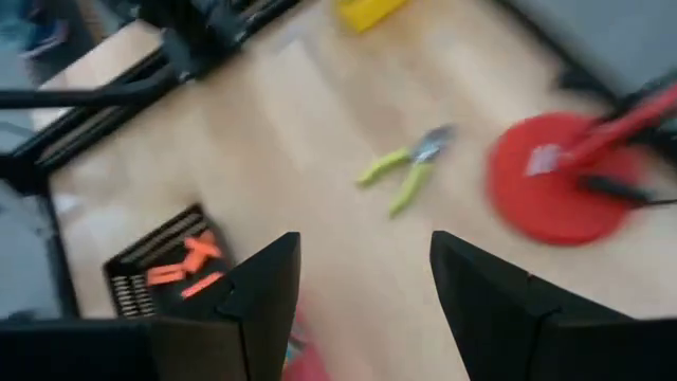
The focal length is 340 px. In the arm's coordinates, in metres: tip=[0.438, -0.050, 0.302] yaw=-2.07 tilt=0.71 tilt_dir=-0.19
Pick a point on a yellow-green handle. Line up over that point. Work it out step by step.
Yellow-green handle: pixel (421, 168)
Going straight down, the gripper lands at: (414, 286)
Gap right in the image ≈ 0.018 m
Gap up in the image ≈ 0.142 m
Image right, in the arm's axes = (cos(yaw), sin(yaw)) = (cos(-2.07), sin(-2.07)) = (-0.479, -0.878)
Image up, in the arm's axes = (-sin(yaw), cos(yaw)) = (0.878, -0.479)
Move = gap right · image right + gap up · image up = 0.018 · (-0.479, -0.878) + 0.142 · (0.878, -0.479) = (0.116, -0.084) m
New position = tip + move = (0.438, -0.050) + (0.116, -0.084) = (0.554, -0.134) m
Distance to move = √(0.116² + (-0.084)²) = 0.143 m
Lined up before moving (within 0.02 m)? 0.143 ≥ 0.02, so no
